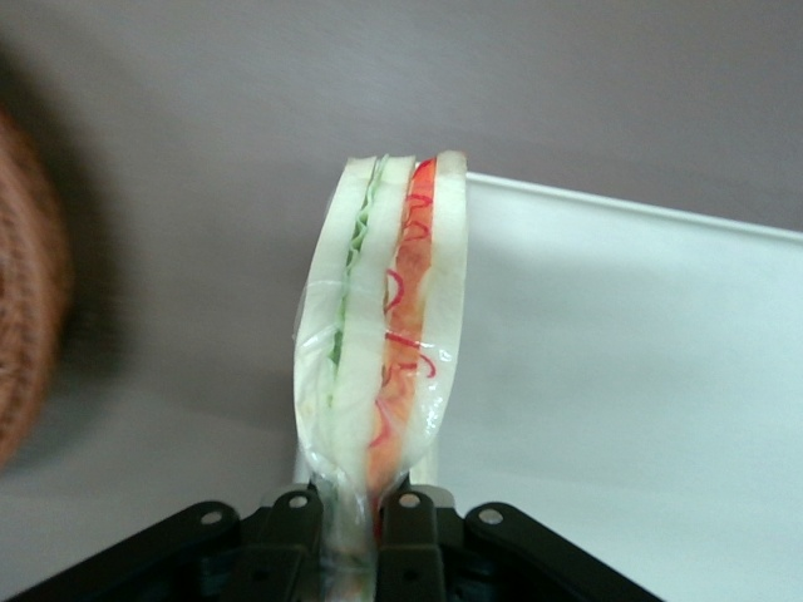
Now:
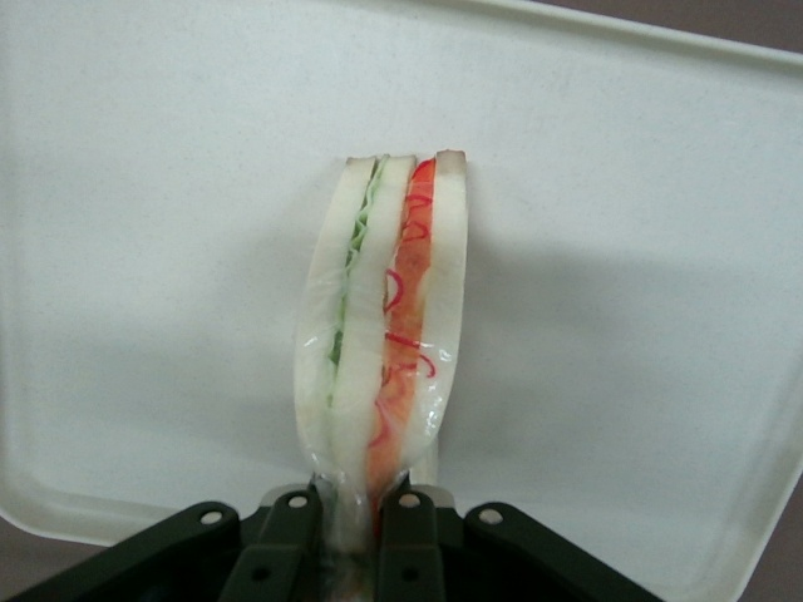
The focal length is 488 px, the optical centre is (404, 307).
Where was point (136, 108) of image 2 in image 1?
hidden
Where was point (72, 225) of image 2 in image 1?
hidden
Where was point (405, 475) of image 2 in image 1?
on the gripper
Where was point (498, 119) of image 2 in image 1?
[727, 295]
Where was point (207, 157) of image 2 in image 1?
[505, 317]
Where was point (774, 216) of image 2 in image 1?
out of view
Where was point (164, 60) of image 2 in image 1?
[485, 252]
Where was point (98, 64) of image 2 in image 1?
hidden
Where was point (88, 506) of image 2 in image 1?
hidden
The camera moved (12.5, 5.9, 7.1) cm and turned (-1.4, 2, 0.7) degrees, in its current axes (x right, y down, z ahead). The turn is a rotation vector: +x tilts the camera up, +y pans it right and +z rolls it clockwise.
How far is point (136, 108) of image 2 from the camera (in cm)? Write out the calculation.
Same point in image 1: hidden, so can't triangulate
Estimated depth ~ 19.1 cm
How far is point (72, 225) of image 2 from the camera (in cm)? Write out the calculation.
Same point in image 1: hidden, so can't triangulate
Estimated depth ~ 20.5 cm
